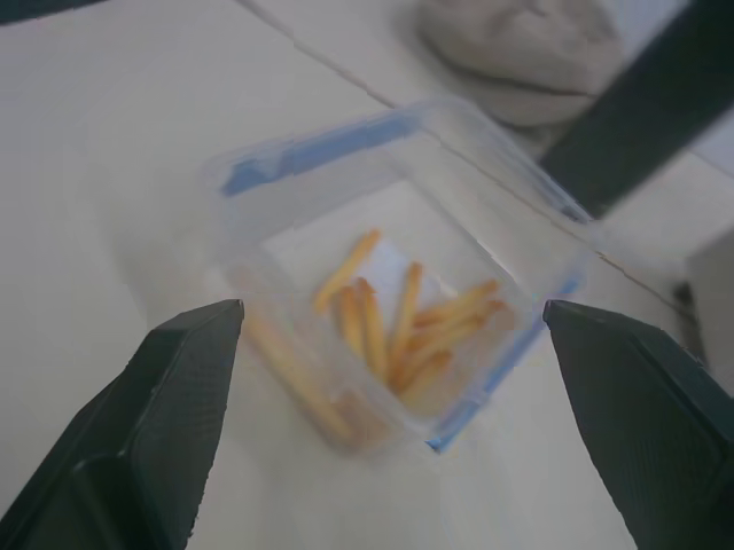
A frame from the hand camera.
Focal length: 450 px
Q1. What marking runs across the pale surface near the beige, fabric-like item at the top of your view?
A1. A thin, dark line like a seam runs across it.

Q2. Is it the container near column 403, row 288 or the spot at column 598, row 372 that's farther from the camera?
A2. The container near column 403, row 288

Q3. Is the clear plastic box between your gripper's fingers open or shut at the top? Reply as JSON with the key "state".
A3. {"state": "open"}

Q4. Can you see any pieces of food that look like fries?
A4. Yes, there are several golden pieces that look like fries.

